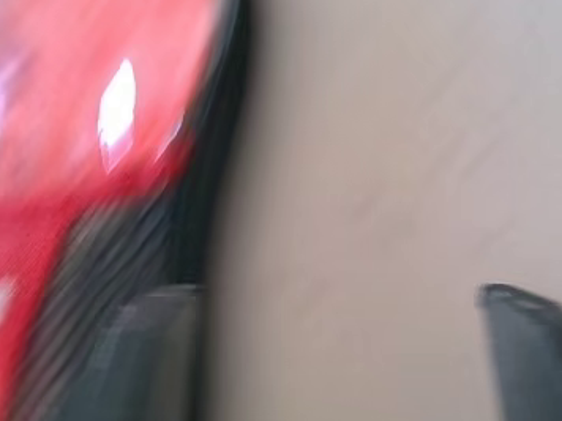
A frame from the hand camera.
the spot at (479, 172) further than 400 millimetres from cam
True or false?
False

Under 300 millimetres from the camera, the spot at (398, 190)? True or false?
True

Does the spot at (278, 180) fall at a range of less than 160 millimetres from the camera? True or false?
False

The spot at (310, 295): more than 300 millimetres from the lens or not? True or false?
False

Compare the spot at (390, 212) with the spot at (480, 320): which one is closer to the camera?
spot at (480, 320)

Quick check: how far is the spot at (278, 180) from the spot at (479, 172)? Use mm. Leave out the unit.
66

